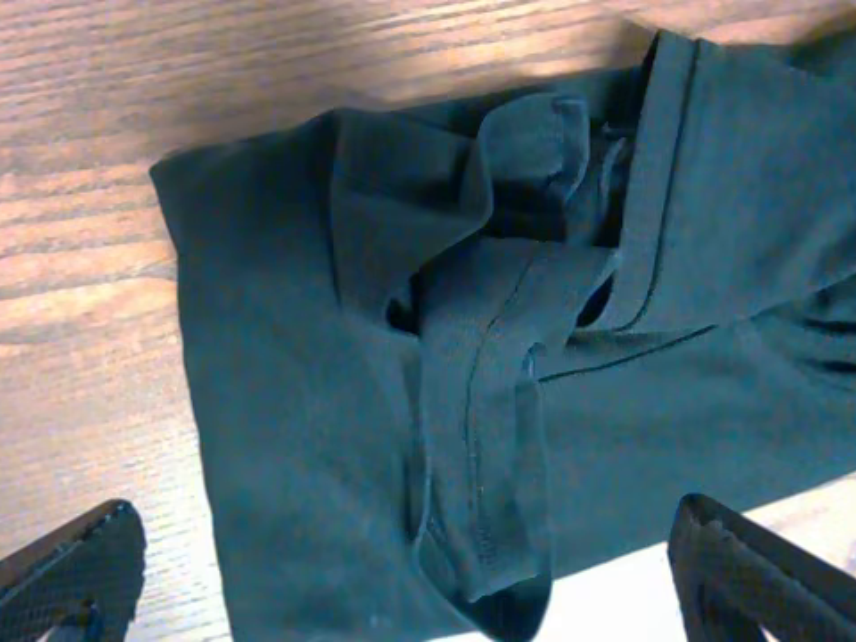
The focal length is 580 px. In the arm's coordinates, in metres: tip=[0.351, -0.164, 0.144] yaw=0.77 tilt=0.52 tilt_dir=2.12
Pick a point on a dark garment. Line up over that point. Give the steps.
Dark garment: at (571, 300)
Going straight down, the gripper lands at: (350, 427)
Offset right in the image ~ 0.079 m
Offset up in the image ~ 0.049 m
Image right, in the arm's axes = (cos(yaw), sin(yaw)) = (cos(0.77), sin(0.77)) = (0.718, 0.696)
Image up, in the arm's axes = (-sin(yaw), cos(yaw)) = (-0.696, 0.718)
Move = offset right * image right + offset up * image up = 0.079 * (0.718, 0.696) + 0.049 * (-0.696, 0.718) = (0.023, 0.090) m
New position = tip + move = (0.351, -0.164) + (0.023, 0.090) = (0.374, -0.074) m
Distance to move = sqrt(0.023**2 + 0.090**2) = 0.093 m
Lined up already (within 0.02 m)? 0.093 >= 0.02, so no
